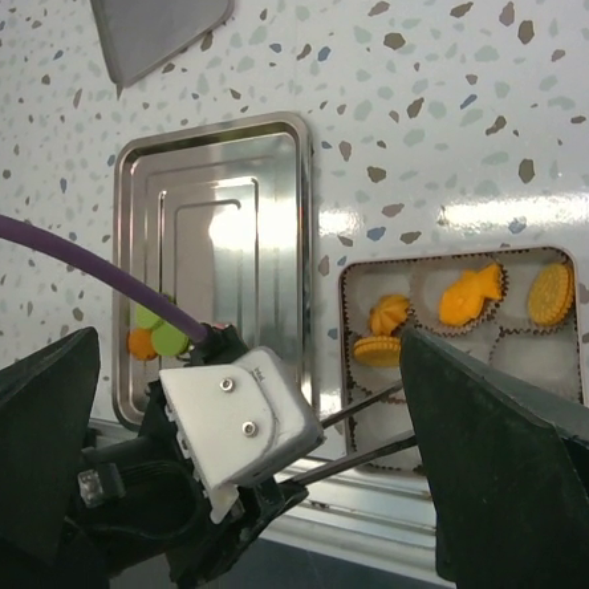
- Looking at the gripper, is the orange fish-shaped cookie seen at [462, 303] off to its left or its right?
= right
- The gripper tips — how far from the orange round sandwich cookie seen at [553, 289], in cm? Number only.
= 32.7
